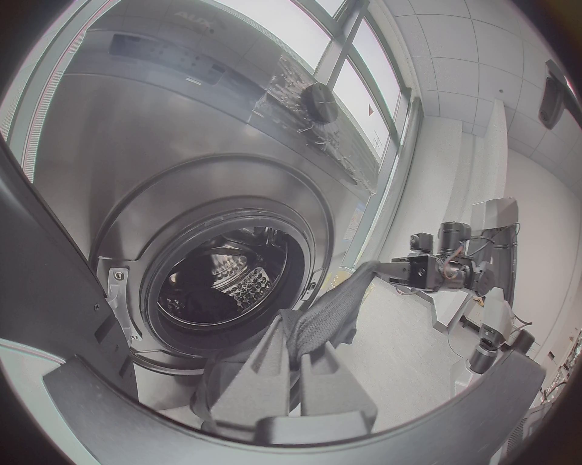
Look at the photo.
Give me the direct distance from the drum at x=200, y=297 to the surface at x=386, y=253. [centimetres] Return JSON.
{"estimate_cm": 234.2}
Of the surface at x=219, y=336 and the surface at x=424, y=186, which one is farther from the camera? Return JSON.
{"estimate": "surface at x=424, y=186"}
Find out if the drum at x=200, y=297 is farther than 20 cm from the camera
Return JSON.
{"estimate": true}
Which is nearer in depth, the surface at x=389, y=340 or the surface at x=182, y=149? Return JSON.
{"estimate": "surface at x=182, y=149"}
